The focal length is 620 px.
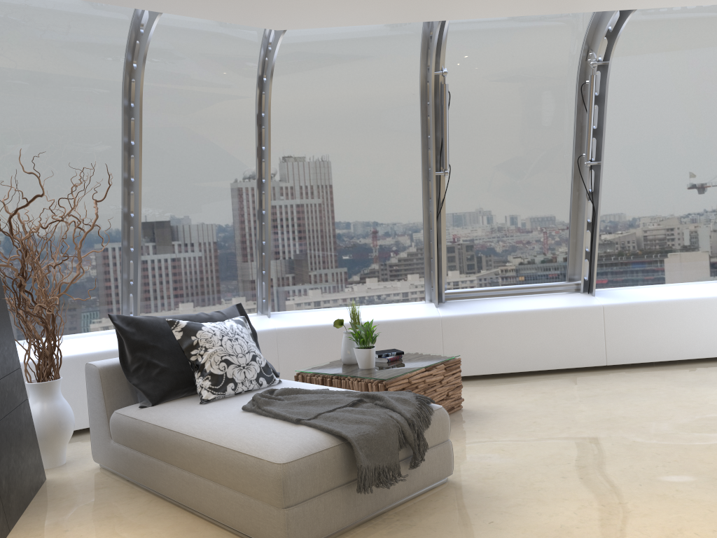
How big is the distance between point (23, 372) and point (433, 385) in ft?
9.99

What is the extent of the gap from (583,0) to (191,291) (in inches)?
158

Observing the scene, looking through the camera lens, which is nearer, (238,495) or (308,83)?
(238,495)

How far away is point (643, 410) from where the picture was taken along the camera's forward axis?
4469mm

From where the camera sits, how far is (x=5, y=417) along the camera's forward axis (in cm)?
316

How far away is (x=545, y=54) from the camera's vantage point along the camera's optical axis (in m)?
5.59

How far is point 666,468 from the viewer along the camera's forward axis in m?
3.34

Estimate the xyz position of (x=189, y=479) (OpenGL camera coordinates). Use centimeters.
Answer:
(-85, -106, -312)

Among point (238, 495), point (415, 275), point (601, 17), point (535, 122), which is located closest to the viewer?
point (238, 495)

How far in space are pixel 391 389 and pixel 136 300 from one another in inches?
95.3

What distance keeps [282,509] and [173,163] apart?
3603 mm

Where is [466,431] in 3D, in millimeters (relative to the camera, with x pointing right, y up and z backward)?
(741, -1116, -4255)

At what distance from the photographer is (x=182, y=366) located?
12.6 feet

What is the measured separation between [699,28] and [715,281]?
8.29 ft

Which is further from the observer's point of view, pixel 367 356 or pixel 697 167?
pixel 697 167

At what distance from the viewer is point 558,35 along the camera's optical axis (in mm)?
5461

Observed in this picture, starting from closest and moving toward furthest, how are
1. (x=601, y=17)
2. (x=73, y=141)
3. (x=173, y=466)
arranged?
(x=173, y=466) < (x=73, y=141) < (x=601, y=17)

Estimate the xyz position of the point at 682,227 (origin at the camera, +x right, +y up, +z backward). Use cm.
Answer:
(325, 42, -622)

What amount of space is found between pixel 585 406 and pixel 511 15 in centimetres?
294

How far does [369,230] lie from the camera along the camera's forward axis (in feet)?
19.9

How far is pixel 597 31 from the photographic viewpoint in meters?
5.35

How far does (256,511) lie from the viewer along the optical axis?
107 inches

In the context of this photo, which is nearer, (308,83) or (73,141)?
(73,141)
